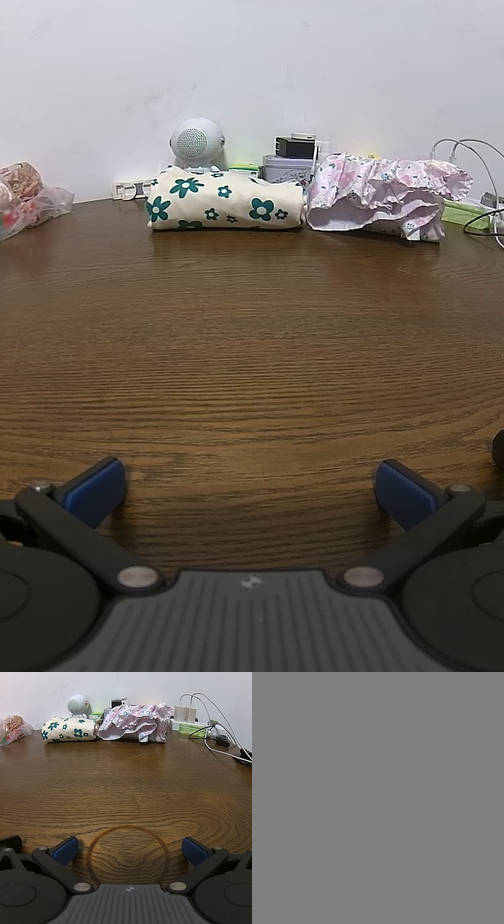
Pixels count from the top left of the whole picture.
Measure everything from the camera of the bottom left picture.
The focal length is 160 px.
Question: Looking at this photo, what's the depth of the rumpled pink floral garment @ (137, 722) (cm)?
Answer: 30.3

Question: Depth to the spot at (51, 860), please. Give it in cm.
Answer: 7.1

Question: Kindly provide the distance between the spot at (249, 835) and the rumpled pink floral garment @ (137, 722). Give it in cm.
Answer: 27.7

